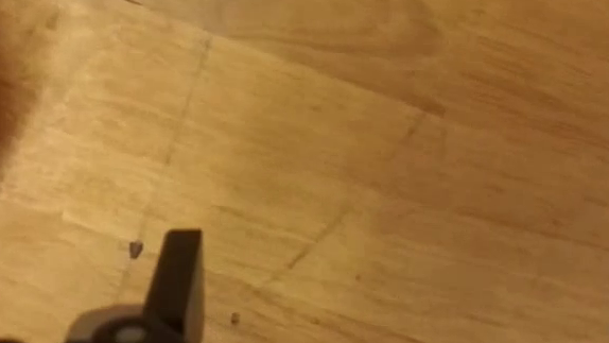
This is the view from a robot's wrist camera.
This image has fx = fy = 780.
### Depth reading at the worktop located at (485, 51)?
Somewhere near 25.8 centimetres.

